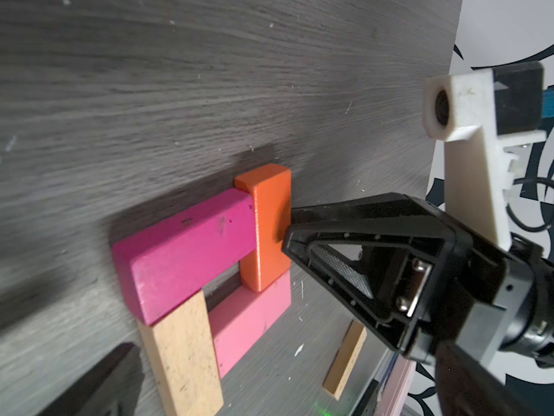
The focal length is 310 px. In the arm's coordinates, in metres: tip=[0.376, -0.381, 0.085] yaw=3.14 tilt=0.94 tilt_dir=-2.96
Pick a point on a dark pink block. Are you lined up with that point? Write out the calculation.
Dark pink block: pixel (184, 252)
Going straight down, the gripper lands at: (181, 296)
Error right in the picture ≈ 0.003 m
Error up in the picture ≈ 0.018 m
Picture right, in the arm's axes = (cos(yaw), sin(yaw)) = (cos(3.14), sin(3.14)) = (-1.000, 0.002)
Picture up, in the arm's axes = (-sin(yaw), cos(yaw)) = (-0.002, -1.000)
Move = error right · picture right + error up · picture up = 0.003 · (-1.000, 0.002) + 0.018 · (-0.002, -1.000) = (-0.003, -0.018) m
New position = tip + move = (0.376, -0.381) + (-0.003, -0.018) = (0.373, -0.399) m
Distance to move = √((-0.003)² + (-0.018)²) = 0.018 m
Lined up (within 0.02 m)? 0.018 < 0.02, so yes
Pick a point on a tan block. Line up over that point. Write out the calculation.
Tan block: pixel (184, 370)
Going straight down, the gripper lands at: (181, 296)
Error right in the picture ≈ -0.001 m
Error up in the picture ≈ -0.037 m
Picture right, in the arm's axes = (cos(yaw), sin(yaw)) = (cos(3.14), sin(3.14)) = (-1.000, 0.002)
Picture up, in the arm's axes = (-sin(yaw), cos(yaw)) = (-0.002, -1.000)
Move = error right · picture right + error up · picture up = -0.001 · (-1.000, 0.002) + (-0.037) · (-0.002, -1.000) = (0.001, 0.037) m
New position = tip + move = (0.376, -0.381) + (0.001, 0.037) = (0.377, -0.344) m
Distance to move = √(0.001² + 0.037²) = 0.037 m
Lined up before the move (within 0.02 m)? 0.037 ≥ 0.02, so no
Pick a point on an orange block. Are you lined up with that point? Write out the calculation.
Orange block: pixel (268, 229)
Going straight down, the gripper lands at: (181, 296)
Error right in the picture ≈ 0.053 m
Error up in the picture ≈ 0.008 m
Picture right, in the arm's axes = (cos(yaw), sin(yaw)) = (cos(3.14), sin(3.14)) = (-1.000, 0.002)
Picture up, in the arm's axes = (-sin(yaw), cos(yaw)) = (-0.002, -1.000)
Move = error right · picture right + error up · picture up = 0.053 · (-1.000, 0.002) + 0.008 · (-0.002, -1.000) = (-0.053, -0.008) m
New position = tip + move = (0.376, -0.381) + (-0.053, -0.008) = (0.323, -0.389) m
Distance to move = √((-0.053)² + (-0.008)²) = 0.054 m
Lined up (within 0.02 m)? 0.054 ≥ 0.02, so no
